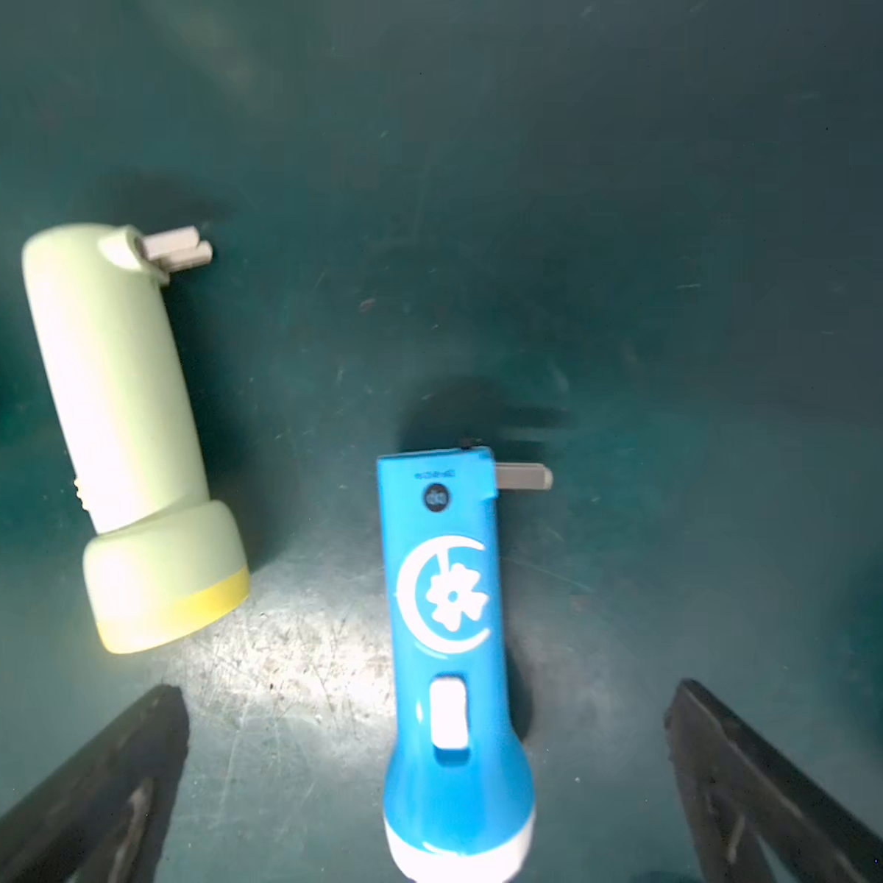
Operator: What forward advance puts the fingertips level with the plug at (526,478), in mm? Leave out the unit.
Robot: 79
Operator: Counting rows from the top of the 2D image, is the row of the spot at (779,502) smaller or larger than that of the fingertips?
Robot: smaller
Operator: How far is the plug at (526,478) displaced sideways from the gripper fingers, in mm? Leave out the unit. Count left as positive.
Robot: -37
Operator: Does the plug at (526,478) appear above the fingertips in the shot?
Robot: yes
